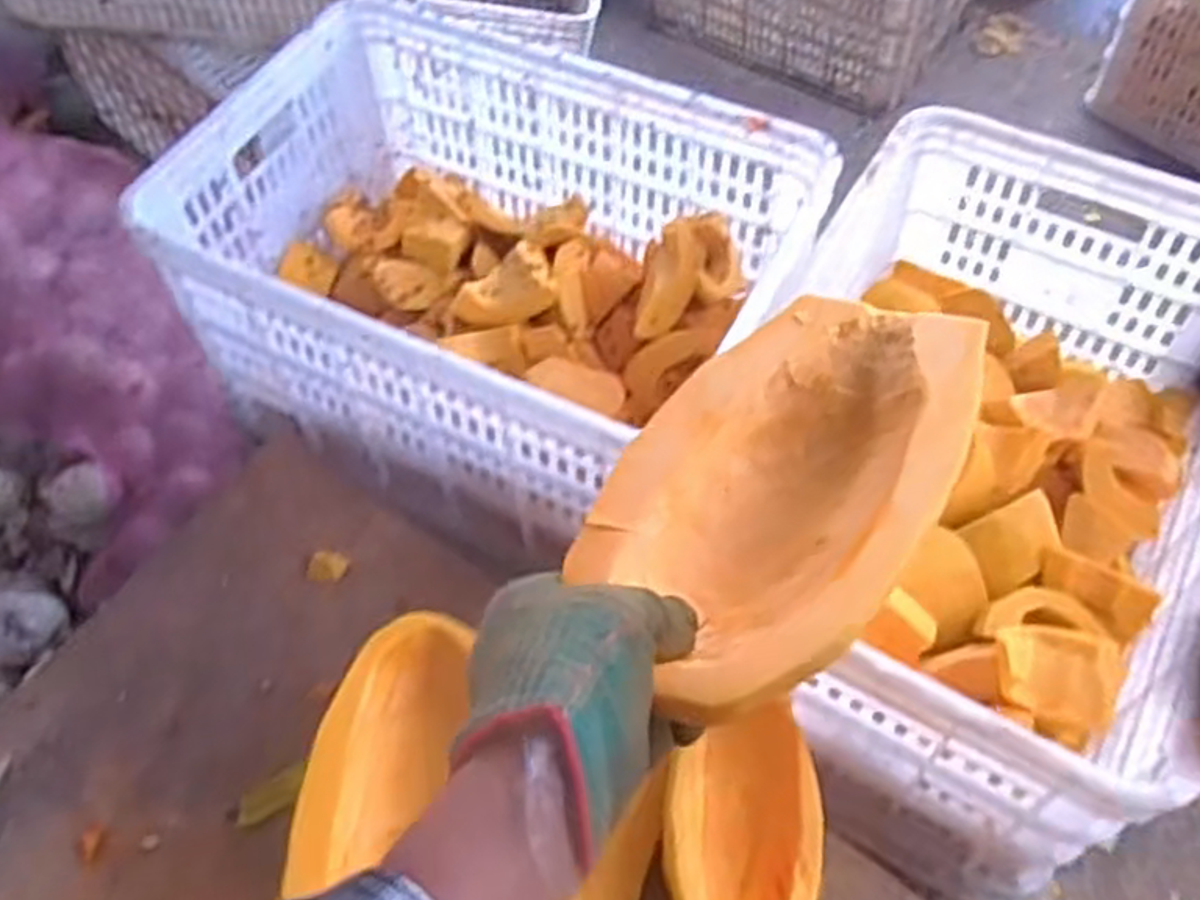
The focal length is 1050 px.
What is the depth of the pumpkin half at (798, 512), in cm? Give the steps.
Endpoints: (986, 330), (657, 705)
Actual size ≈ 21.0 cm
Size in pixels = sqrt((986 - 657)^2 + (705 - 330)^2) = 499 px
Distance = focal length * actual size / size in pixels = 1050 * 21.0 / 499 = 44.2 cm
